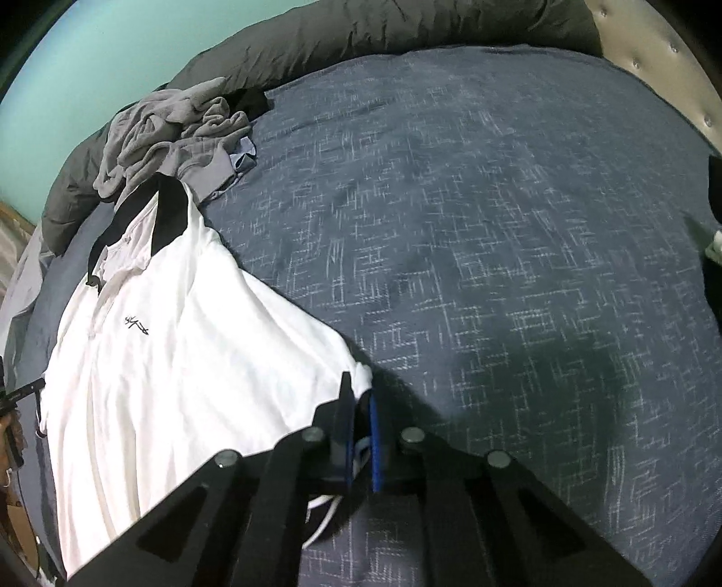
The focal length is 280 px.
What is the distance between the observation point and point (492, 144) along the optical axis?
188 millimetres

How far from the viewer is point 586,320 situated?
4.36 inches

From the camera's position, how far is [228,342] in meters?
0.148

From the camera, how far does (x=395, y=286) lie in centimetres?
15.3

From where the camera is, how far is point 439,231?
0.530 feet

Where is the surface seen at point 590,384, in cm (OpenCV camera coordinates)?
(11.3, 3.8, 9.7)

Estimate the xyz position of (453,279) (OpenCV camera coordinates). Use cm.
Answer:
(5.1, -1.5, 14.5)

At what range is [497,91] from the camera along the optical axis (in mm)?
230

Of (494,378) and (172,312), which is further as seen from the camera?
(172,312)

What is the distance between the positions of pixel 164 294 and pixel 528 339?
0.261m

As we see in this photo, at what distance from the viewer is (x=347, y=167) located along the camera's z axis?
0.708 feet

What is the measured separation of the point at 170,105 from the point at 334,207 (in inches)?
15.71

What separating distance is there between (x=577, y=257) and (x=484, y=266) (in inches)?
2.50

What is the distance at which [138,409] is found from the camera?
0.146 metres

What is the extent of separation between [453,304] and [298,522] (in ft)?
0.399

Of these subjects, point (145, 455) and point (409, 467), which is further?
point (145, 455)

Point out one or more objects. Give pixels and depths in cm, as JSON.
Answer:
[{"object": "bed", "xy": [497, 226], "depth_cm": 15.2}, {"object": "white polo shirt", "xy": [181, 361], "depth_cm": 15.2}]

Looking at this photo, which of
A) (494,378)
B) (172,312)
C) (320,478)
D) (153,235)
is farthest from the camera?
(153,235)
